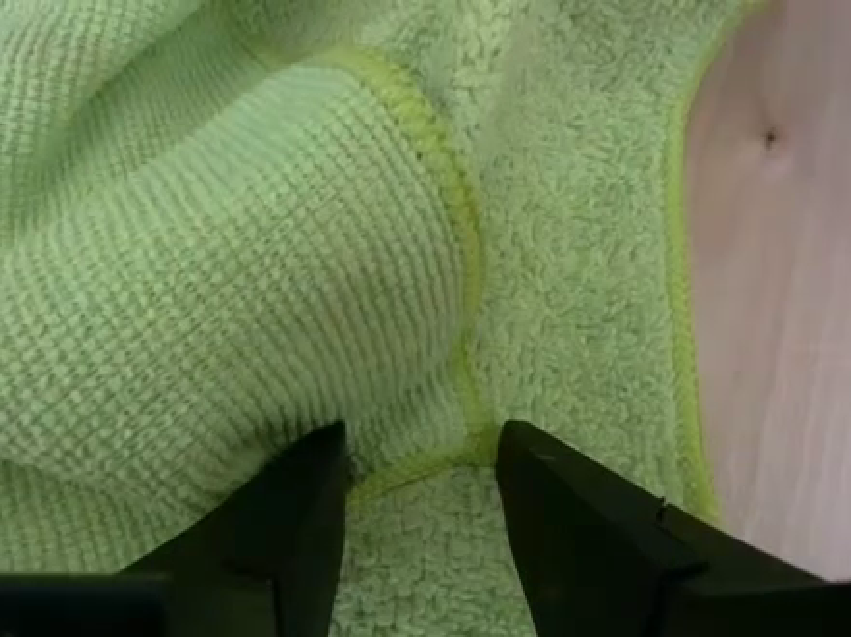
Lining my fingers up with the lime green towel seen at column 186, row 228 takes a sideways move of 34 millimeters to the left.
